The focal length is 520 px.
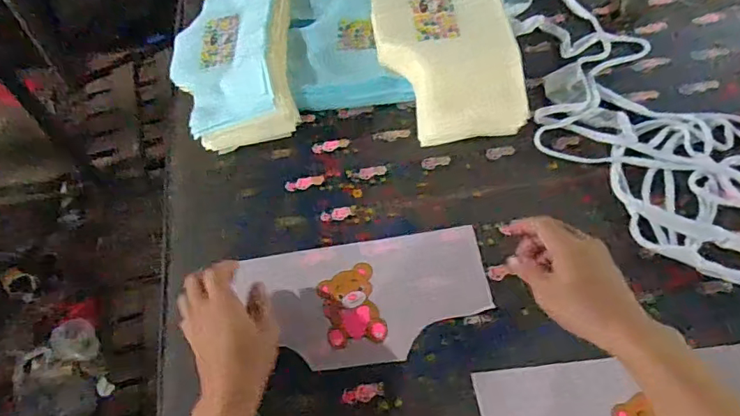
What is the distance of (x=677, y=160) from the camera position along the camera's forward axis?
601 mm

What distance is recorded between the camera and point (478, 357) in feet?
1.648

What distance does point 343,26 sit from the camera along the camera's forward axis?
2.296 ft

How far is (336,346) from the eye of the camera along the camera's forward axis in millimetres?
512

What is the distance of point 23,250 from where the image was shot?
1521mm

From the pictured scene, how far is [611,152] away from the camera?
2.016 feet

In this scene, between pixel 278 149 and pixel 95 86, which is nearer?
pixel 278 149

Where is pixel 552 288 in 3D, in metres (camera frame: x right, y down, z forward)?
(0.159, 0.071, 0.462)

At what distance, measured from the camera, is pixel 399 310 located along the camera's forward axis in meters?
0.528

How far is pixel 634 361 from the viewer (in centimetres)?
40.7

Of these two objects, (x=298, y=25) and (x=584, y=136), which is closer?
(x=584, y=136)

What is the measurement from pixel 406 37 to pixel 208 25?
0.299m

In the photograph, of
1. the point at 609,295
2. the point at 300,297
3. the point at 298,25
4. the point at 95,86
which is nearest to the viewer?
the point at 609,295

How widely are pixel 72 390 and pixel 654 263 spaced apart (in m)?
1.430

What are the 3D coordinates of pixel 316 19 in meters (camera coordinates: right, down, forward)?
(-0.075, -0.256, 0.711)

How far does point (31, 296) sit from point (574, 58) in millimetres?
1580

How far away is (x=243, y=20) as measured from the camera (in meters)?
0.717

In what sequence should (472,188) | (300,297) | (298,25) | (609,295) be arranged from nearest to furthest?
(609,295) → (300,297) → (472,188) → (298,25)

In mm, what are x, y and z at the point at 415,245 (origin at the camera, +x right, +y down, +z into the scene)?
(48, 41, 564)

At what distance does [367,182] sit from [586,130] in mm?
264

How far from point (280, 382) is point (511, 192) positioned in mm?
330

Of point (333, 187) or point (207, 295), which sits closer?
point (207, 295)

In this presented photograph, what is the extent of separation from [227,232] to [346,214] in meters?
0.139
